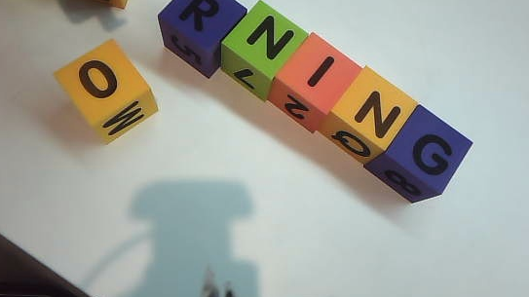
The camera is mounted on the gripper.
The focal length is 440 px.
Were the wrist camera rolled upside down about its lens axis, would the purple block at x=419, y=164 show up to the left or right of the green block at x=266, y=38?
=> left
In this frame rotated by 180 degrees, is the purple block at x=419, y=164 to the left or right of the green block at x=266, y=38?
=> left
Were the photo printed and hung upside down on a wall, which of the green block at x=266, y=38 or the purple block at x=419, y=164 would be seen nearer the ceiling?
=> the purple block
